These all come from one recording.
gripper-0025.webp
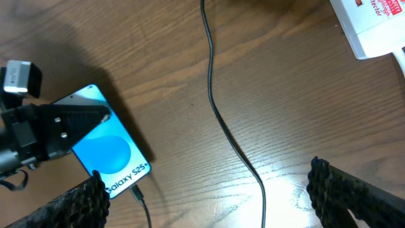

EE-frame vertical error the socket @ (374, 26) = 66 millimeters up
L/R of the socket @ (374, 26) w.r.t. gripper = Right
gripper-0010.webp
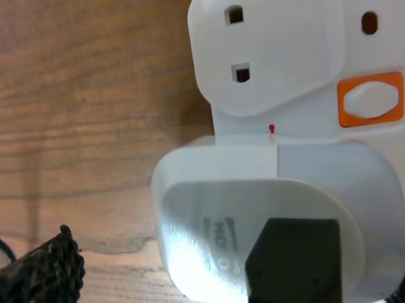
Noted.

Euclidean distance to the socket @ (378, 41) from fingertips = 84 millimeters
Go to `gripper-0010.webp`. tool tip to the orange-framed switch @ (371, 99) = 71 millimeters
